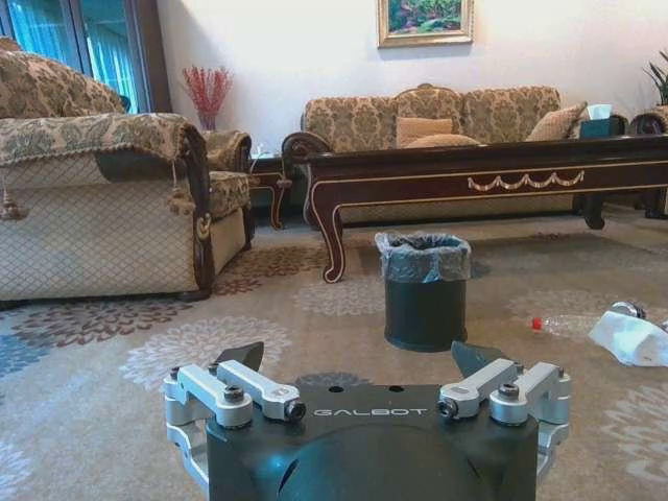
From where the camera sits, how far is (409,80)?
3.505 metres

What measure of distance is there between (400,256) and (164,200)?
2.835ft

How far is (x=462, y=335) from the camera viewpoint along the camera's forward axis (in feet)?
3.586

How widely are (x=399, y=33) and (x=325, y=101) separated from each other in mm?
889

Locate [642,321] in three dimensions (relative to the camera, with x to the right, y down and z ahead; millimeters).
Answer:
(676, 146, 902)

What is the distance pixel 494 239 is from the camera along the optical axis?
2259 millimetres

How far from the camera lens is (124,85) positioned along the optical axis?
3.169 m

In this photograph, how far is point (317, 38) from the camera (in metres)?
3.417

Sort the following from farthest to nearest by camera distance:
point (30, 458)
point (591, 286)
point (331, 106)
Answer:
point (331, 106), point (591, 286), point (30, 458)

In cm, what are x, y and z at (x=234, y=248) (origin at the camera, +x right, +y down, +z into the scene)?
(-50.3, -3.5, 202.7)

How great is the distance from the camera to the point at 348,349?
109.6 centimetres

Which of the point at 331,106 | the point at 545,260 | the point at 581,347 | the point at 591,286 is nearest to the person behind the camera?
the point at 581,347

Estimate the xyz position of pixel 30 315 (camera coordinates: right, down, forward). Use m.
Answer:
(-1.116, 0.218, 1.487)

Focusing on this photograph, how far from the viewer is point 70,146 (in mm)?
1248

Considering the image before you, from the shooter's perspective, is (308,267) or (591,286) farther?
(308,267)

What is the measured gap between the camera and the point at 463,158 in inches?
61.30

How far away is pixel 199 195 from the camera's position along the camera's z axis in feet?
4.978

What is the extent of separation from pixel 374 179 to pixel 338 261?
35.4 centimetres

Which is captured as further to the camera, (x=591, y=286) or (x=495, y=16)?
(x=495, y=16)

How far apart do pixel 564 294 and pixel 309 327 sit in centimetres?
86.7

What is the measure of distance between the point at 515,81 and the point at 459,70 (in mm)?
491

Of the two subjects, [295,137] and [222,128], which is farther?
[222,128]

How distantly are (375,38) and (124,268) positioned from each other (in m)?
2.908
